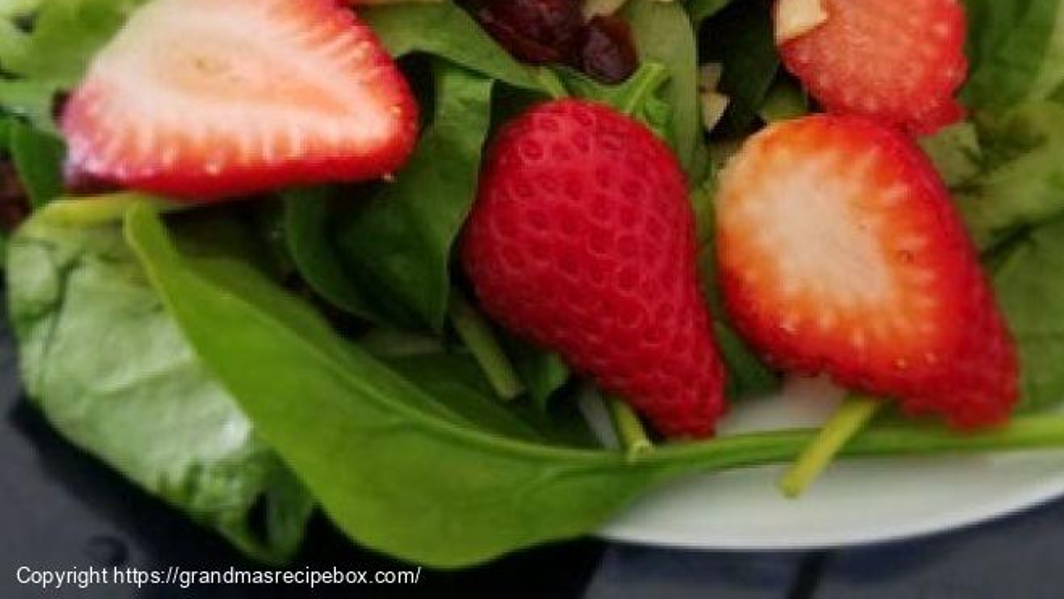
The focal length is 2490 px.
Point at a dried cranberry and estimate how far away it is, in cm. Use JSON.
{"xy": [532, 10], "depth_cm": 26.9}
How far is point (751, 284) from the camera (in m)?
0.252
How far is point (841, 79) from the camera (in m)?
0.264
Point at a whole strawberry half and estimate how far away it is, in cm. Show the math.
Position in the image: (599, 259)
Opposite edges: (522, 117), (696, 436)
Size in pixels = √((696 - 522)² + (436 - 117)²) = 363 px
True size ≈ 3.6 cm
Distance = focal length · true size / size in pixels = 2490 · 3.6 / 363 = 24.7 cm
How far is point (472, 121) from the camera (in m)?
0.254
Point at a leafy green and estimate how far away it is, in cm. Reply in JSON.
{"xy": [457, 459], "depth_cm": 24.3}
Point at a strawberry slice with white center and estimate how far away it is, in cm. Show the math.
Position in the image: (239, 89)
Opposite edges: (68, 102), (401, 76)
Size in pixels = √((401 - 68)² + (102 - 76)²) = 334 px
True size ≈ 3.4 cm
Distance = focal length · true size / size in pixels = 2490 · 3.4 / 334 = 25.3 cm
